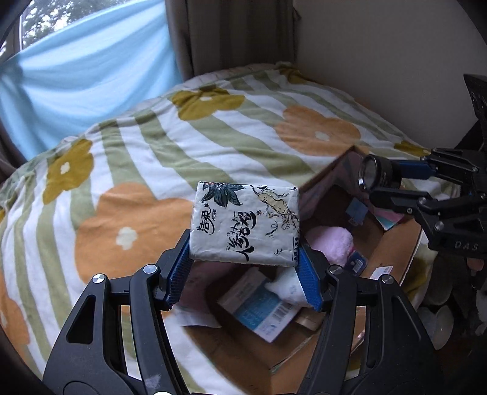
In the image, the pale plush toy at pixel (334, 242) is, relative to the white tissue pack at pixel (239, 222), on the right.
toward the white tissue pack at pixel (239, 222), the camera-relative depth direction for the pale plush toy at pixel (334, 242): closer
